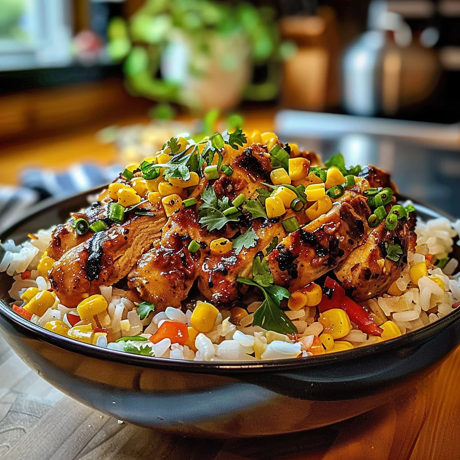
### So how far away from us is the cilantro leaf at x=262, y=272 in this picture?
Approximately 318 millimeters.

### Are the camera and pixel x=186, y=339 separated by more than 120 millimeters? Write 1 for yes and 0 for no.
1

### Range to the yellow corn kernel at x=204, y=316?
Approximately 312 millimeters.

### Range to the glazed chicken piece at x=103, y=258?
Approximately 330 millimeters.

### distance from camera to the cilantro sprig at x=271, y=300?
Approximately 316 millimeters.

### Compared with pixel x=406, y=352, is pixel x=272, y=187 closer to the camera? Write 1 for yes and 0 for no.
0

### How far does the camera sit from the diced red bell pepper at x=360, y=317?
Approximately 325 millimeters.

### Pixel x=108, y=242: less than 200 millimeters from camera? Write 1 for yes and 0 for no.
0

